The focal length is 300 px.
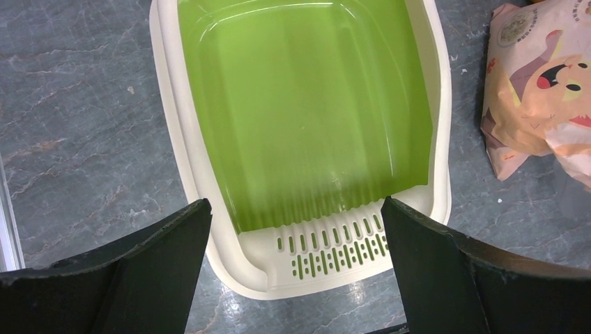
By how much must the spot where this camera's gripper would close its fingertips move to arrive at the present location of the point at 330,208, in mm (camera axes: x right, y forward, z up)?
(43, 255, -36)

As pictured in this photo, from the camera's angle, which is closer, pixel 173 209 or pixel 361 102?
pixel 173 209

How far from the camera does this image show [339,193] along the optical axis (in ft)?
1.334

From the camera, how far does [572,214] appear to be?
48.1cm

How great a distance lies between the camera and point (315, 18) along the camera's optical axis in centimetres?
39.4

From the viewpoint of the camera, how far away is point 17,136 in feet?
1.119

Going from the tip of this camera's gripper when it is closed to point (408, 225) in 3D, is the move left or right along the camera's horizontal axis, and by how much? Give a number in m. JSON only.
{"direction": "right", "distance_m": 0.043}

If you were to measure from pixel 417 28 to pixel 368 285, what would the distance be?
1.084 ft

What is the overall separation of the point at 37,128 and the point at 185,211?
1.142ft

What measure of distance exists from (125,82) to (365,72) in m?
0.303

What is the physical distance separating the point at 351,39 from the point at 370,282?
337 mm

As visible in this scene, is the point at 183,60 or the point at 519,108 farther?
the point at 519,108

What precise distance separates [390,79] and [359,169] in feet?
0.406

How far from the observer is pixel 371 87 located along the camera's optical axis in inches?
16.03

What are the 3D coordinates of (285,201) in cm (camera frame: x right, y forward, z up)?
(-1.9, 39.5, -4.4)

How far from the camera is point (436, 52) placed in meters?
0.274

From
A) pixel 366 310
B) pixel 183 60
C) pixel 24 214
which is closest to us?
pixel 183 60

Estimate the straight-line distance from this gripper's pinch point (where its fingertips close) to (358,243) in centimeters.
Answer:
19.4

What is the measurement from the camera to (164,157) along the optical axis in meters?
0.369

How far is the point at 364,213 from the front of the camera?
33.1 centimetres

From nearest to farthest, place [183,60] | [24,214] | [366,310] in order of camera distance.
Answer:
[183,60], [24,214], [366,310]

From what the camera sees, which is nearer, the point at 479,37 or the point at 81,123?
the point at 81,123

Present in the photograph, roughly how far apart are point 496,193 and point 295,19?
1.275 feet

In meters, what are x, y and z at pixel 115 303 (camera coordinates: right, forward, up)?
(-0.044, 0.071, -0.032)

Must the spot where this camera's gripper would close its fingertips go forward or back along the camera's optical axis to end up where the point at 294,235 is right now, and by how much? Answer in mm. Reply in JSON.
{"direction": "forward", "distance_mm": 168}

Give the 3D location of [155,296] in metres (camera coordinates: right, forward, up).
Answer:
(-0.044, 0.091, -0.039)

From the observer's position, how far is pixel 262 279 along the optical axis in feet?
0.976
